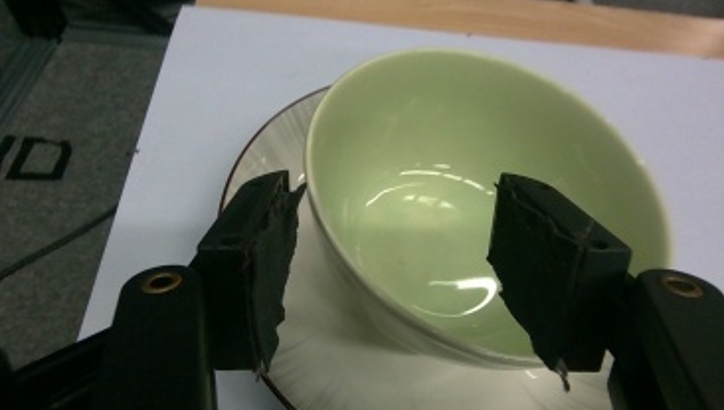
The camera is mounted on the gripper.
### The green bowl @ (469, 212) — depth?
About 8.2 inches from the camera.

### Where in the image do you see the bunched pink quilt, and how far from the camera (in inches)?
I can't find the bunched pink quilt in this picture.

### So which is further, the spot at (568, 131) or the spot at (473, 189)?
The farther one is the spot at (473, 189).

